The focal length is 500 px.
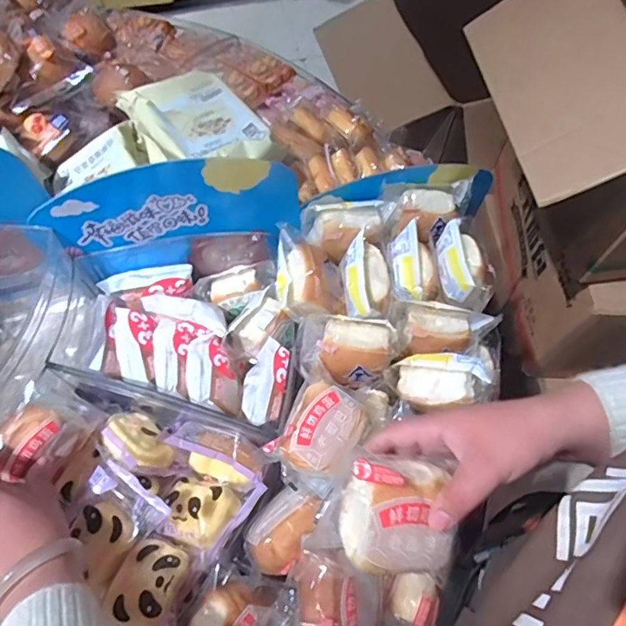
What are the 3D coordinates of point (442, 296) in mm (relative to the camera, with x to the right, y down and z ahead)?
(151, -19, 589)

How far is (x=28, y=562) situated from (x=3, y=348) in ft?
1.024

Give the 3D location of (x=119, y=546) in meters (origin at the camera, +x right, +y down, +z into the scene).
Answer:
(-0.184, 0.222, 0.479)

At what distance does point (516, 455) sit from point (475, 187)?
0.390 metres

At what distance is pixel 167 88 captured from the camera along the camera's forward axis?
581 millimetres

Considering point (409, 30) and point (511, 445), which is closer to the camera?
point (511, 445)

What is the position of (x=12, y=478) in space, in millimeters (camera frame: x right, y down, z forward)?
(-277, 152, 464)

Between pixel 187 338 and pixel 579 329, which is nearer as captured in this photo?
pixel 187 338

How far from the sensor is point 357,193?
0.615m

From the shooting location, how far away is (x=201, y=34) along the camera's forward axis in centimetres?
94.3

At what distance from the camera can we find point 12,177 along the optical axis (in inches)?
18.07

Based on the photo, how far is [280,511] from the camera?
0.495 metres

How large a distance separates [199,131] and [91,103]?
7.34 inches

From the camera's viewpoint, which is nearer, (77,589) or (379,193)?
(77,589)

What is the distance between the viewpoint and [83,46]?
2.360 ft

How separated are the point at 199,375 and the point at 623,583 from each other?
0.426 metres

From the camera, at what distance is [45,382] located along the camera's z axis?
547mm

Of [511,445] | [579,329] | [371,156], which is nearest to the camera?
[511,445]

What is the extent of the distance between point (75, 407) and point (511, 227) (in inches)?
32.90

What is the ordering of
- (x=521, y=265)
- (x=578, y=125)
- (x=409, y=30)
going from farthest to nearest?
(x=409, y=30) > (x=521, y=265) > (x=578, y=125)

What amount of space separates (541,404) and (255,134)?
0.407m

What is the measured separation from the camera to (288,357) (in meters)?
0.584

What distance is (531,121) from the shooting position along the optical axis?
23.15 inches
